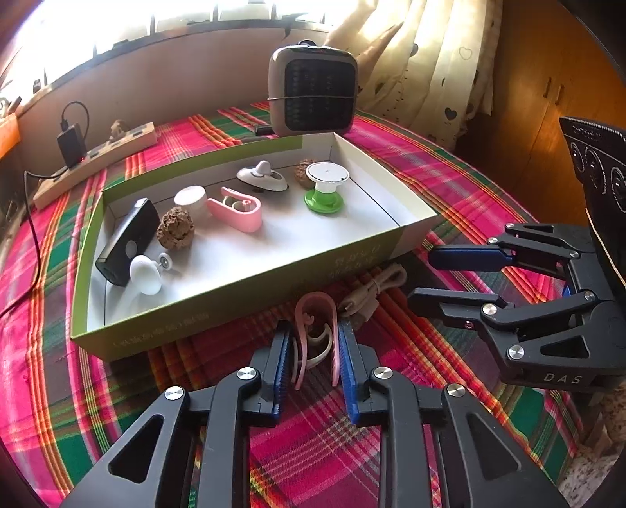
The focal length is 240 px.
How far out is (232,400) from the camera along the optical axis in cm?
6.3

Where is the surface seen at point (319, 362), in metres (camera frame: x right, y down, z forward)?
(0.003, 0.046, 0.108)

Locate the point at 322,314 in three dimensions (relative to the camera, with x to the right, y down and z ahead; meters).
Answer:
(0.005, 0.026, 0.125)

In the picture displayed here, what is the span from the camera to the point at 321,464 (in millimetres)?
86

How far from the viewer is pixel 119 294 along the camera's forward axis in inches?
4.96

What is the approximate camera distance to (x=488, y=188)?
0.945 ft

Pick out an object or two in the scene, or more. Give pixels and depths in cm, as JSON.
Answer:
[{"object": "pale pink plastic clip", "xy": [315, 336], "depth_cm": 11.6}, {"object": "shallow green-and-white cardboard box", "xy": [250, 289], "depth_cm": 11.3}]

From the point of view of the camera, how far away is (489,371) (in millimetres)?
118

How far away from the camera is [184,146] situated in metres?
0.276

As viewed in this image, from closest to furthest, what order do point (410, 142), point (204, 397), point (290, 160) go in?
point (204, 397) → point (290, 160) → point (410, 142)

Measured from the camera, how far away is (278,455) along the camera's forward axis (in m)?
0.087

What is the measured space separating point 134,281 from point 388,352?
157mm

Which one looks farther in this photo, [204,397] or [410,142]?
[410,142]

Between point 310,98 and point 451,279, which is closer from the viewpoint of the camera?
point 451,279

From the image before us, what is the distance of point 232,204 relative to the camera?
18.2 cm

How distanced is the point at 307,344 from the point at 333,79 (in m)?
0.296

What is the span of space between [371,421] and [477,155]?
1.075 meters

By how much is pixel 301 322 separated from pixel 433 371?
0.275ft
